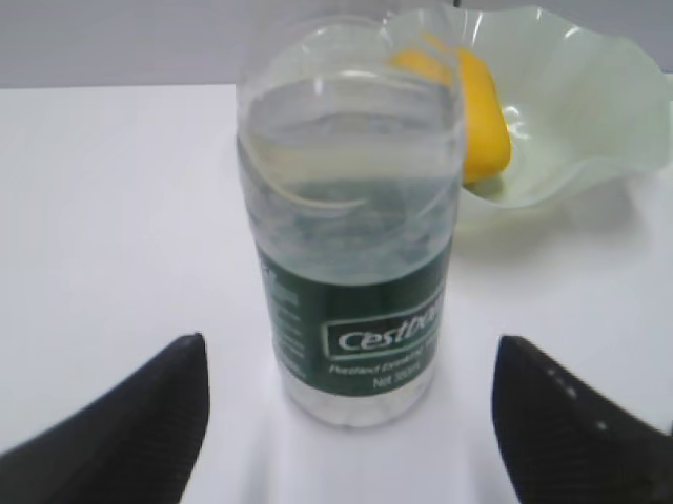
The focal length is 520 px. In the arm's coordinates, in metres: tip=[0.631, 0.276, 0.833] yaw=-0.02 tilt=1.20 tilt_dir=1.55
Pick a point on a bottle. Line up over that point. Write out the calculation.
Bottle: at (352, 242)
Going straight down, the gripper lands at: (341, 492)
Error right in the image ≈ 0.002 m
Error up in the image ≈ 0.024 m
Image right, in the arm's axes = (cos(yaw), sin(yaw)) = (cos(-0.02), sin(-0.02)) = (1.000, -0.020)
Image up, in the arm's axes = (-sin(yaw), cos(yaw)) = (0.020, 1.000)
Move = error right × image right + error up × image up = 0.002 × (1.000, -0.020) + 0.024 × (0.020, 1.000) = (0.002, 0.024) m
Target = tip + move = (0.631, 0.276) + (0.002, 0.024) = (0.633, 0.300) m
Distance to move = √(0.002² + 0.024²) = 0.024 m
Already lined up (within 0.02 m)? 0.024 ≥ 0.02, so no
